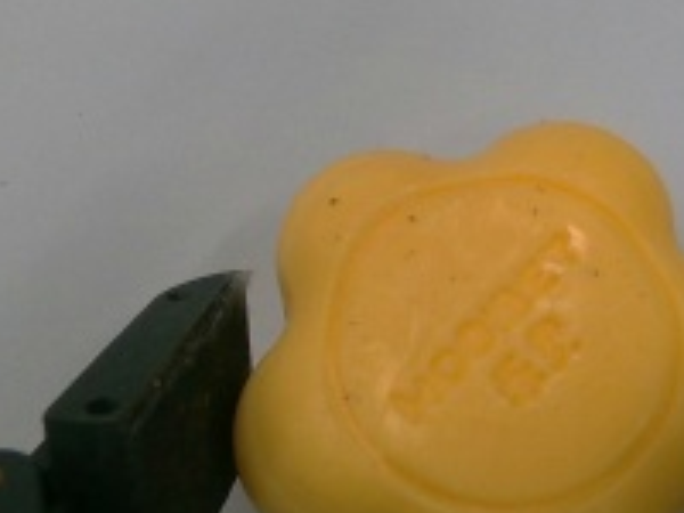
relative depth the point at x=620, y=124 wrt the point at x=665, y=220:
52 millimeters
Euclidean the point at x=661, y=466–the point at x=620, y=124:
72 millimeters
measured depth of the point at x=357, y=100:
136 millimeters
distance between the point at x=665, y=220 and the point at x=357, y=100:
73 millimeters
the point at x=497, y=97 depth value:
133 millimeters
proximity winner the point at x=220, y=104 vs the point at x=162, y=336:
The point at x=162, y=336
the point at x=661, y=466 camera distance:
74 millimeters
